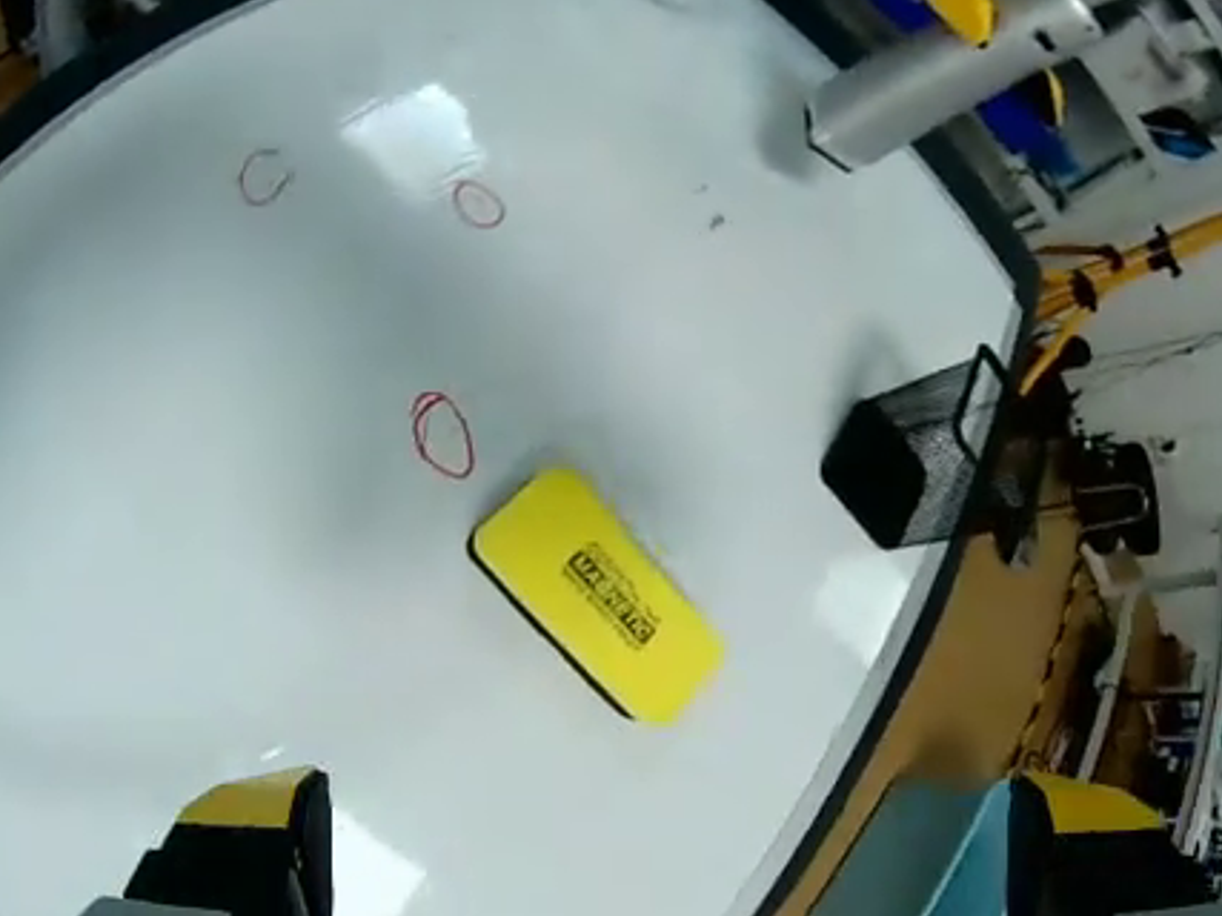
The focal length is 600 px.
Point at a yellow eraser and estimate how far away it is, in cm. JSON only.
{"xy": [556, 551], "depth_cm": 22.5}
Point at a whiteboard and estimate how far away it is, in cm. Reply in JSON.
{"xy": [462, 216], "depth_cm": 25.3}
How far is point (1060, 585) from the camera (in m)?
2.018
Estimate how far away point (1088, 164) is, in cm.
141.9
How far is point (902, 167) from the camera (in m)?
0.464
